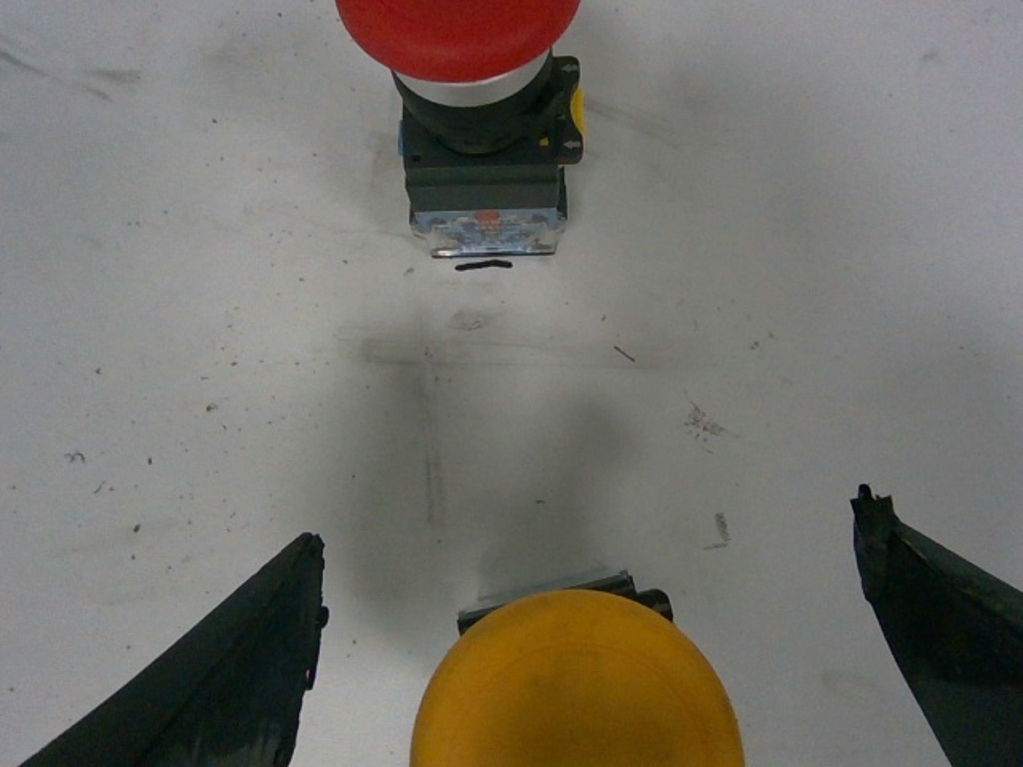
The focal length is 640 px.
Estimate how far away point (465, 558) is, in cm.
14.7
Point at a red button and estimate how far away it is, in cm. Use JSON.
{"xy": [441, 40], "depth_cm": 9.3}
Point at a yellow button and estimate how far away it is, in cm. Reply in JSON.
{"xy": [569, 678], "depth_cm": 7.1}
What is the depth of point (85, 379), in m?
0.159
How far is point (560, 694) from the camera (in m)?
0.071
